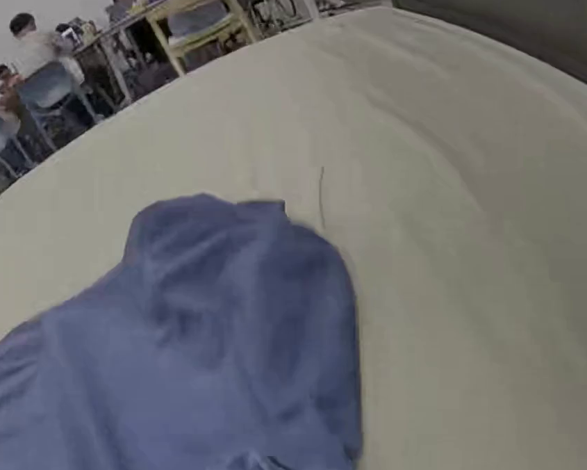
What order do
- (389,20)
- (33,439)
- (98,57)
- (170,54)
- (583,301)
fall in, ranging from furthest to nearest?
(98,57) → (170,54) → (389,20) → (33,439) → (583,301)

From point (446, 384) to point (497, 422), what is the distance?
3.8 centimetres

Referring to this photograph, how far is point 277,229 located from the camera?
322 mm

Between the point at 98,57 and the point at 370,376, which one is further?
the point at 98,57

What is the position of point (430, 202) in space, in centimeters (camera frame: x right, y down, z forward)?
(11.7, -3.2, 33.2)

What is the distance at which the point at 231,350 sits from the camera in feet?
0.843

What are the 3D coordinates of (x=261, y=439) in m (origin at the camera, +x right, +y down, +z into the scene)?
(-0.018, 0.117, 0.206)

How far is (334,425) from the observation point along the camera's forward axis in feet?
0.676

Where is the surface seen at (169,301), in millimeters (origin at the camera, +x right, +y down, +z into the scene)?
(-101, 51, 308)

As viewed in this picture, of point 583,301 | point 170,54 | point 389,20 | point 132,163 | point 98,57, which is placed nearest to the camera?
point 583,301

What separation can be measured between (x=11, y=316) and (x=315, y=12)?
2.799m

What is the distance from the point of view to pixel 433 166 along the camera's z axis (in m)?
0.369

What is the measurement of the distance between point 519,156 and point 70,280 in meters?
0.527

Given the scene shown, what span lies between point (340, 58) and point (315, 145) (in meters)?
0.320

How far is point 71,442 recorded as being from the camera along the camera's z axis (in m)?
0.252

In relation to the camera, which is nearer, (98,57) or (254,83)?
(254,83)

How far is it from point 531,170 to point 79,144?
3.498 ft

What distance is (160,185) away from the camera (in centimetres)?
54.4

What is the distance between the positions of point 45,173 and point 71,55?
7.231 feet

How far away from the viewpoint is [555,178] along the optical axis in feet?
1.018

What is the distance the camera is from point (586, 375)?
7.21 inches

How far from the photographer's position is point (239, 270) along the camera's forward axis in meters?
0.301

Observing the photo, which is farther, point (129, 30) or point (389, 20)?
point (129, 30)
